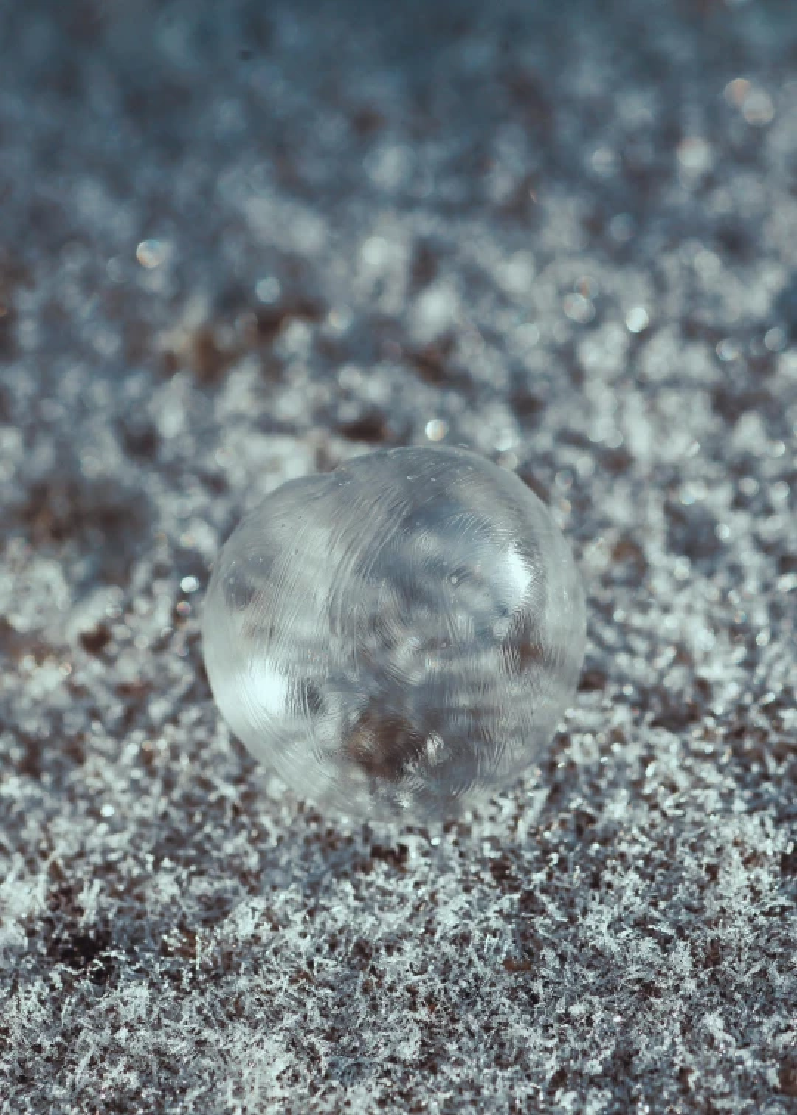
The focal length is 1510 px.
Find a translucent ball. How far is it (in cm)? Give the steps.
Location: (397, 631)
Edge pixels: (217, 696), (574, 567)
Apparent span = √((574 − 217)² + (696 − 567)²) = 380 px
Real span ≈ 3.9 cm
Distance from the camera = focal length × real span / apparent span = 1510 × 3.9 / 380 = 15.5 cm
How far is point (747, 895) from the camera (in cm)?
16.9
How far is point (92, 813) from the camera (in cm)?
18.1
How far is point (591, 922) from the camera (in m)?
0.169
